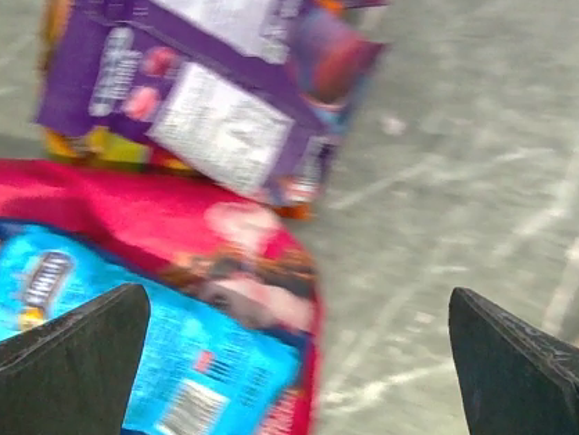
**Tell me: point 384,202 or point 189,416, which is nearer the camera?**
point 189,416

**Is it point 255,196 or point 384,135 that's closer to the camera?**
point 255,196

**Which is closer to where the photo was taken from, the purple packet near 202,51 or point 364,263?**
the purple packet near 202,51

**the depth at point 51,302?**
24.6 centimeters

**Give the depth of point 497,218 relative to the camera.**
38.5 centimeters

**How much distance lies between the purple packet near 202,51 and point 497,218, point to point?**
23.9 centimeters

**Tell me how far it is between point 384,135 and point 364,263.**
8.8 centimeters

